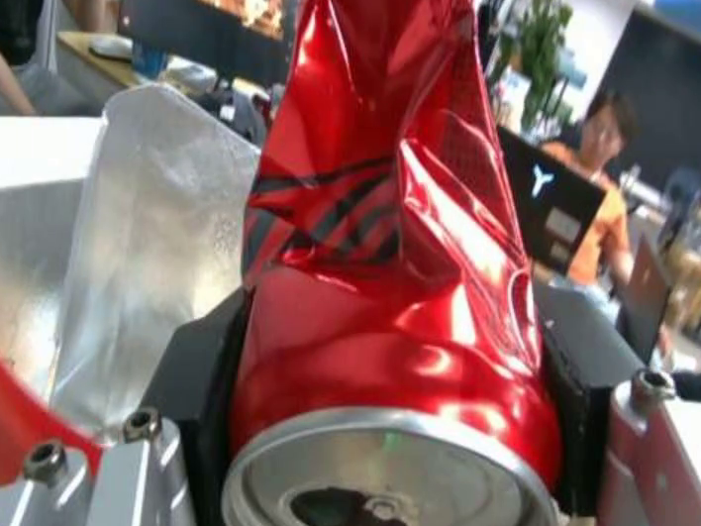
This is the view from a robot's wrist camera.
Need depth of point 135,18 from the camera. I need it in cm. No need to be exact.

around 122 cm

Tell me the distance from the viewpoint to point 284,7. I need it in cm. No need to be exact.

around 137 cm

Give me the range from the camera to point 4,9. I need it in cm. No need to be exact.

around 157 cm

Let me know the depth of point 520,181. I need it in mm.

around 1495 mm

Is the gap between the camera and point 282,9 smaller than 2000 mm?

yep

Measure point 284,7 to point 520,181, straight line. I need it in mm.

around 788 mm

